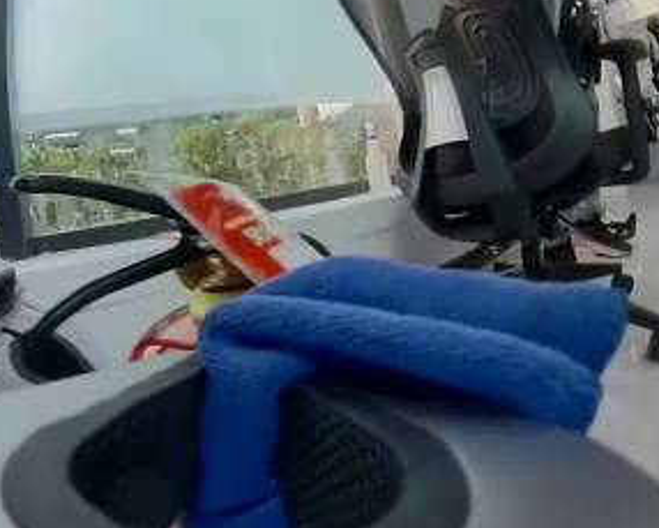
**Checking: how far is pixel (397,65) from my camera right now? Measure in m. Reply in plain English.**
I'd say 0.769m.

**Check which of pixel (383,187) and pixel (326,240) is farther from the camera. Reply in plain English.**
Pixel (383,187) sits farther back.

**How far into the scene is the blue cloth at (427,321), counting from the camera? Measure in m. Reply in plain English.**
It's about 0.089m away.

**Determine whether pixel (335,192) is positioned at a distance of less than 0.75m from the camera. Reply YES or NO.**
NO

